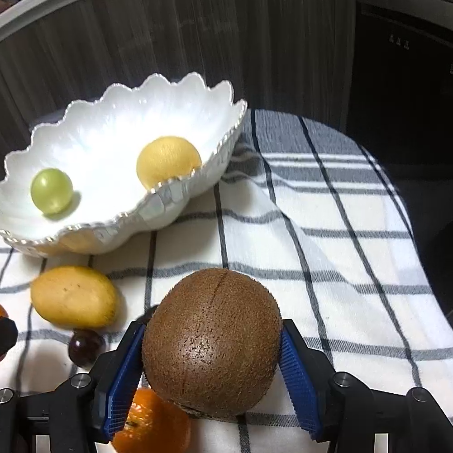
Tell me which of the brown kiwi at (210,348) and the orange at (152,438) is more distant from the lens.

The orange.

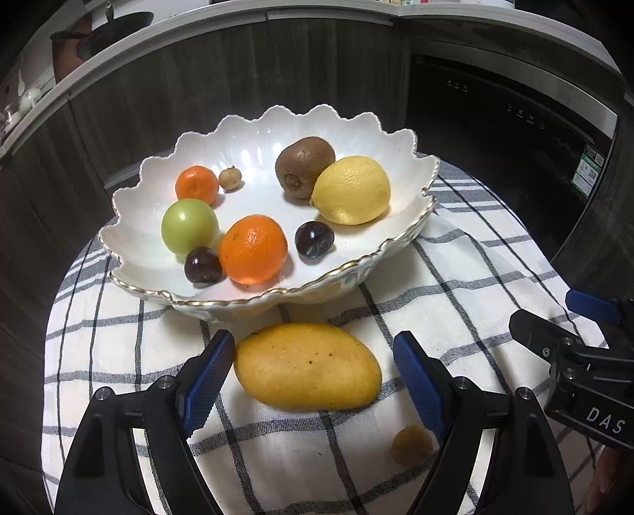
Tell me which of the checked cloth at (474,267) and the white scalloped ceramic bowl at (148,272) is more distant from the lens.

The checked cloth.

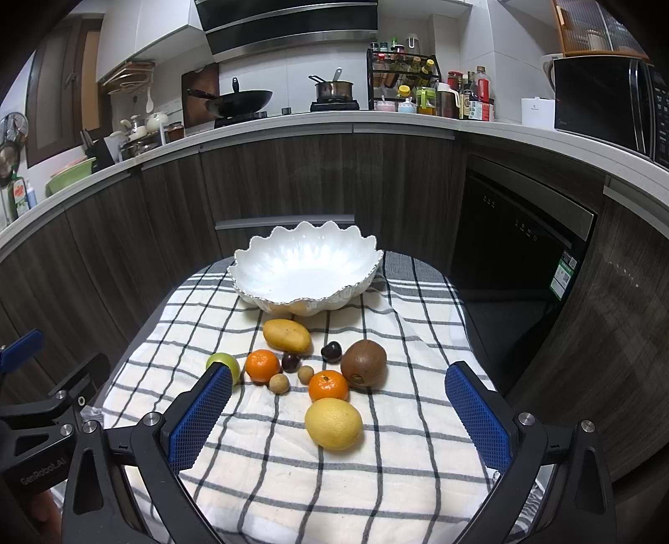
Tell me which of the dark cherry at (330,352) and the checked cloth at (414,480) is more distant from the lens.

The dark cherry.

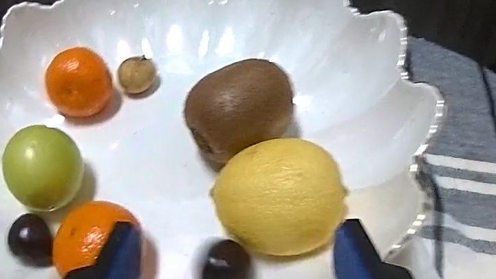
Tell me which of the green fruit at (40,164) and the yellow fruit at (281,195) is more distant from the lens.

The green fruit.

